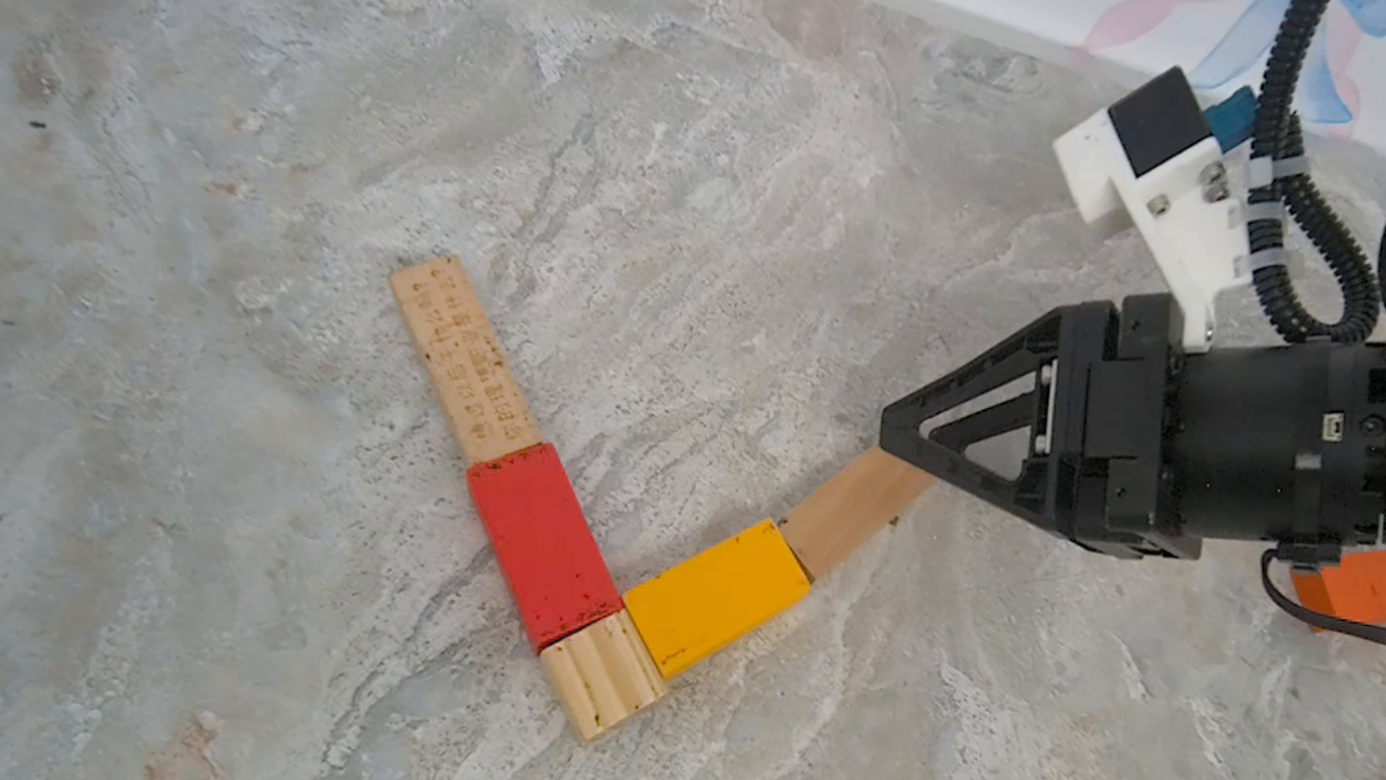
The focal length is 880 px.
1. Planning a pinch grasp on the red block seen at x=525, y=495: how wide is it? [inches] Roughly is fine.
Around 1 in.
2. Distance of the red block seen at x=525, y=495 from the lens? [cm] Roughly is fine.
Around 29 cm.
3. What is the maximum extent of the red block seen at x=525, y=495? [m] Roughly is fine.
Around 0.06 m.
